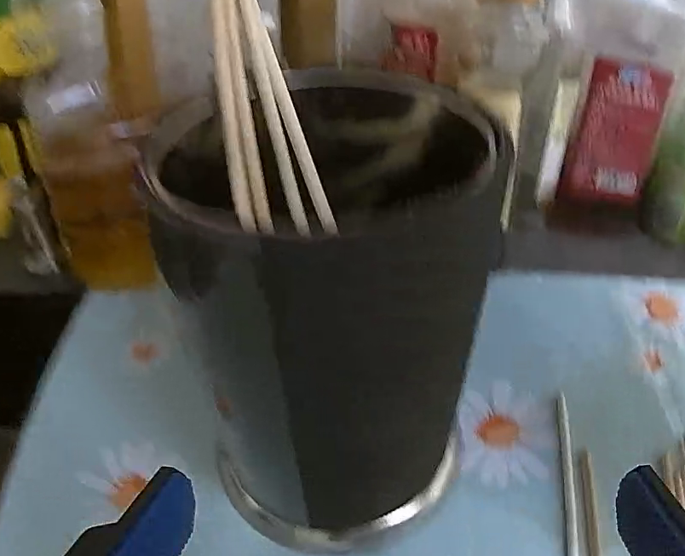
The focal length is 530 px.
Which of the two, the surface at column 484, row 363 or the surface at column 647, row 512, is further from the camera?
surface at column 484, row 363
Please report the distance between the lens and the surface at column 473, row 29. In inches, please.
10
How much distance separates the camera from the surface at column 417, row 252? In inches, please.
5
